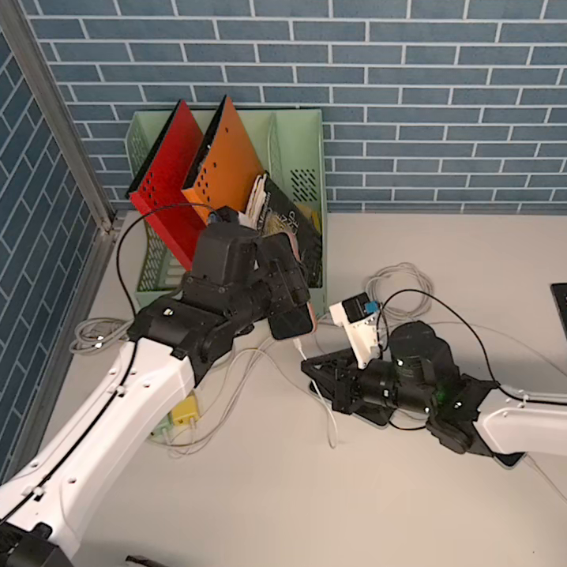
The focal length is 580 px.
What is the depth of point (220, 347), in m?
0.576
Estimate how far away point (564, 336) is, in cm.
104.8
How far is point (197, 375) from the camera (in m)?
0.556
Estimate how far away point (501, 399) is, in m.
0.647
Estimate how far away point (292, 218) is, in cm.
103.3
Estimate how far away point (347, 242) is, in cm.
117.1
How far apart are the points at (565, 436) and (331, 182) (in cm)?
77.5
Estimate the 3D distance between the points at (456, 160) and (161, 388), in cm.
81.6
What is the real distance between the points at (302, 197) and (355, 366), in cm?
52.2
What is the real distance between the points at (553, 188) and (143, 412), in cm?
98.3
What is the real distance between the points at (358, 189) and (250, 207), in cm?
33.6
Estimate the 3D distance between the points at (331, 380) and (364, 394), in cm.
7.1
